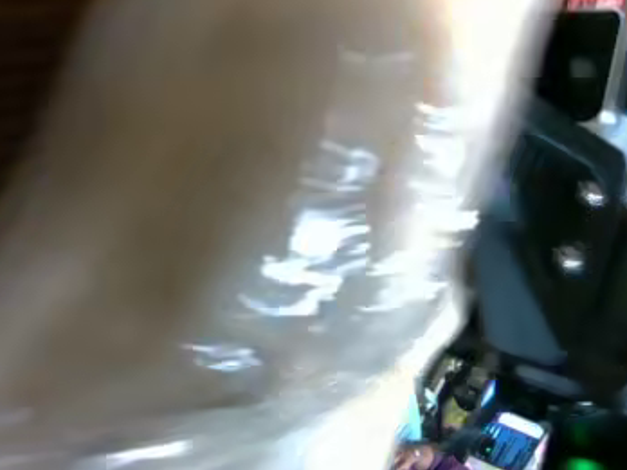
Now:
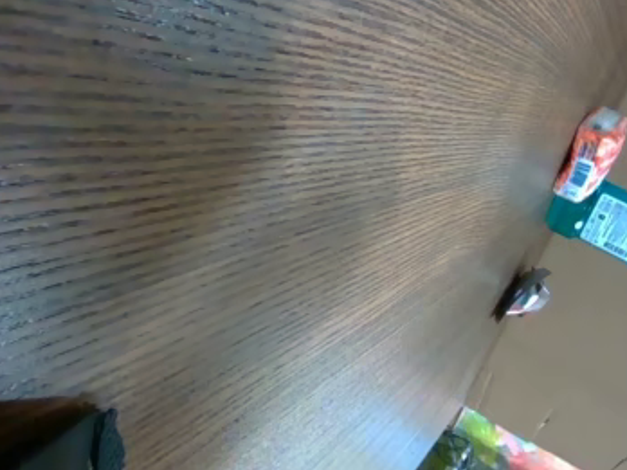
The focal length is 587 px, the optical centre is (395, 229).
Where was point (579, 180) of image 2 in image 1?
hidden
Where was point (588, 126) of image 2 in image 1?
out of view
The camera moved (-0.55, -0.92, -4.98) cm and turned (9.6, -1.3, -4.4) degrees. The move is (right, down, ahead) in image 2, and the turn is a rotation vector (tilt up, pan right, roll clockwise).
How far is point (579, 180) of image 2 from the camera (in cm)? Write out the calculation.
In image 1: hidden, so can't triangulate
Estimated depth ≈ 48.2 cm
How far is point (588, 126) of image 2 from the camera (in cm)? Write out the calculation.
In image 1: out of view, so can't triangulate
Estimated depth ≈ 46.4 cm
